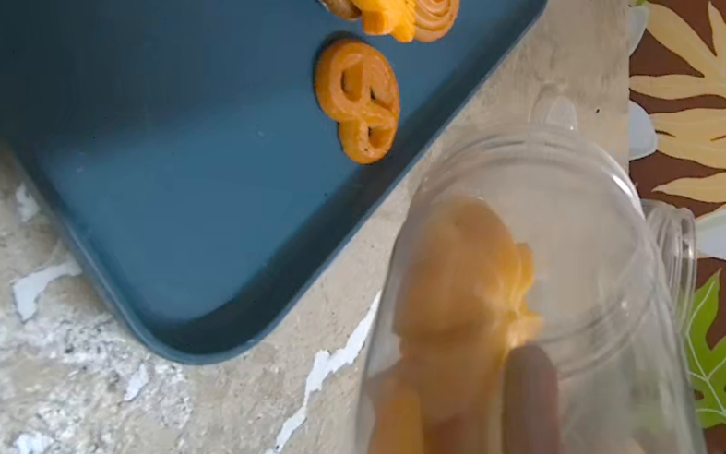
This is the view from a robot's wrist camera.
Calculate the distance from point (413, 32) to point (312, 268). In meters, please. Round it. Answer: 0.09 meters
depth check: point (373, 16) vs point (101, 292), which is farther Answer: point (373, 16)
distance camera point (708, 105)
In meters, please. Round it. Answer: 0.59 meters
